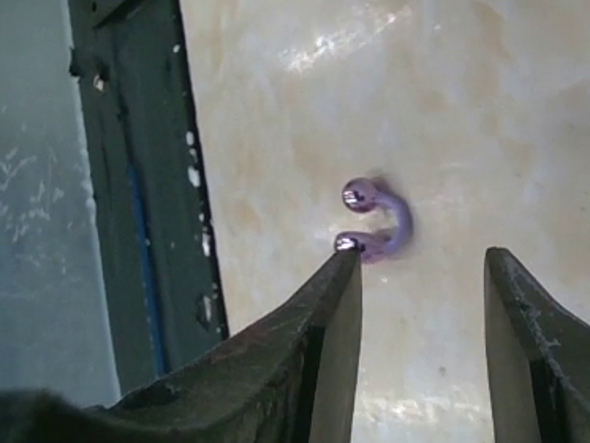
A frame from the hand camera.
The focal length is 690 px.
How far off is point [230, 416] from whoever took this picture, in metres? 0.07 m
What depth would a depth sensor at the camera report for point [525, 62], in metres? 0.19 m
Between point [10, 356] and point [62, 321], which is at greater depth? point [10, 356]
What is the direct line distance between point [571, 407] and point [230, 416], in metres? 0.03 m
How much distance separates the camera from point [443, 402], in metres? 0.23 m
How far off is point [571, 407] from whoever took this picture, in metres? 0.07 m
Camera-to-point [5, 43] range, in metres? 0.54 m
